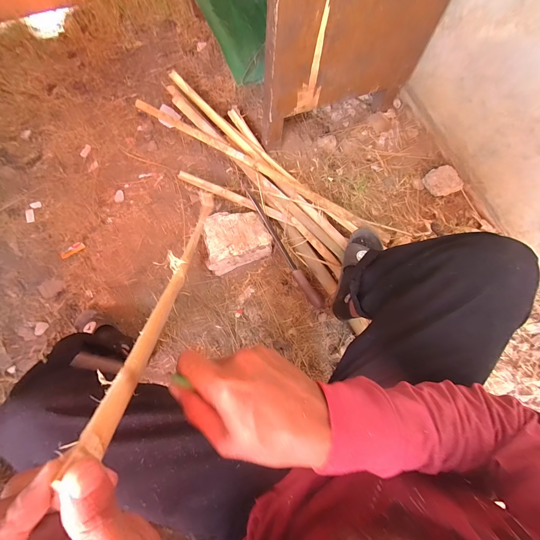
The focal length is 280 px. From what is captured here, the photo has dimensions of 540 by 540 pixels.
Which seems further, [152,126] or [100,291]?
[152,126]

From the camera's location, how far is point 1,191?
0.96 meters

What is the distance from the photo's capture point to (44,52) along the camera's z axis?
1168 millimetres

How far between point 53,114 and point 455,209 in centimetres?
149.4

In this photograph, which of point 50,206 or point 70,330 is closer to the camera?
point 70,330

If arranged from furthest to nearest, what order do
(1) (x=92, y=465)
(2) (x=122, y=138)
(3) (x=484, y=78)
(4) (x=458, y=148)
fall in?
1. (2) (x=122, y=138)
2. (4) (x=458, y=148)
3. (3) (x=484, y=78)
4. (1) (x=92, y=465)

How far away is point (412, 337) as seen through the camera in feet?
1.26

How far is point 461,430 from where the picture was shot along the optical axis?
0.24 m

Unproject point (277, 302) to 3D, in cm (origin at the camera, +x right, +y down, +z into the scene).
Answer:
(2.4, 10.2, 85.1)

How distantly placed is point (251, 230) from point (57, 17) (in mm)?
1382

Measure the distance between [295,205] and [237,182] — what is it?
229 mm

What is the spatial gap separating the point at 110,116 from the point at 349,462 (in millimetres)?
1307

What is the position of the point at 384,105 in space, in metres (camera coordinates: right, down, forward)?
(0.442, -0.632, 1.065)

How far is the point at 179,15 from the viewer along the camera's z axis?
1.20m

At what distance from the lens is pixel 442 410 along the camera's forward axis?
9.78 inches

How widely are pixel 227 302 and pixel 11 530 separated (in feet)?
2.40

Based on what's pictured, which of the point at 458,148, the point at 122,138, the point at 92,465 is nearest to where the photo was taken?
the point at 92,465

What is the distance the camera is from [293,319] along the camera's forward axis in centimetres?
83.8

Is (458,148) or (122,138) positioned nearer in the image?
(458,148)

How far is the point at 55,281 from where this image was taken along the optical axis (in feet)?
2.91

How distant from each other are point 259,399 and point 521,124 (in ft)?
3.27

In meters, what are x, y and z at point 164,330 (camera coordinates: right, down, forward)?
(-0.311, 0.181, 0.820)

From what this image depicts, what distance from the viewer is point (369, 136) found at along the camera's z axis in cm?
104.8
